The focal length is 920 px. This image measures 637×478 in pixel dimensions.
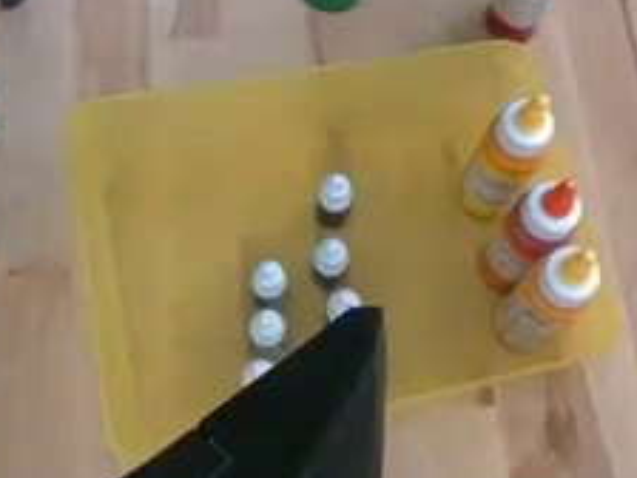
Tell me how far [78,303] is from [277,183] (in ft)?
0.41

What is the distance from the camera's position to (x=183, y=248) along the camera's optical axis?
53.1 cm

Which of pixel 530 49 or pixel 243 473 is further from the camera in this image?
pixel 530 49

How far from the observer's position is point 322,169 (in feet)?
1.81

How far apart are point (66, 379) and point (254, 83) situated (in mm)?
181

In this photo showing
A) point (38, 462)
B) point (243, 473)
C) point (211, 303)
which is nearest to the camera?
point (243, 473)

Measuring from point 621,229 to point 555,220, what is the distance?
0.417 ft

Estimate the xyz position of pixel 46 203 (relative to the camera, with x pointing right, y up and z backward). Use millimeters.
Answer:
(-146, 20, -536)

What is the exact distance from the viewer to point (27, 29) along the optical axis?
1.883 feet

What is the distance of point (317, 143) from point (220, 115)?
66 millimetres

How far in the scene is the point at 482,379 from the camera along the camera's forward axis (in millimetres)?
510

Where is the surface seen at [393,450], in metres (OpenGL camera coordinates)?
(0.042, -0.112, -0.497)

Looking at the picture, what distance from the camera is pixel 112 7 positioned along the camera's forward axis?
0.58m

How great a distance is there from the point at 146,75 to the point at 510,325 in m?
0.26

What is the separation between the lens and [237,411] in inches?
3.14

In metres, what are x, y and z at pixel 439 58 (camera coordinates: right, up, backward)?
(0.073, 0.107, -0.542)

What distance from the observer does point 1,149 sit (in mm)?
546

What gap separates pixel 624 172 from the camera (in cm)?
56.2

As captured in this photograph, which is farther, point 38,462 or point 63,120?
point 63,120

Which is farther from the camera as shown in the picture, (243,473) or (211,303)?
(211,303)

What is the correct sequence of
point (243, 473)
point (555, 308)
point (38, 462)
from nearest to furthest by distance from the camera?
point (243, 473) → point (555, 308) → point (38, 462)

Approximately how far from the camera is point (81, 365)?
507 mm

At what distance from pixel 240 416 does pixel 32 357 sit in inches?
17.79
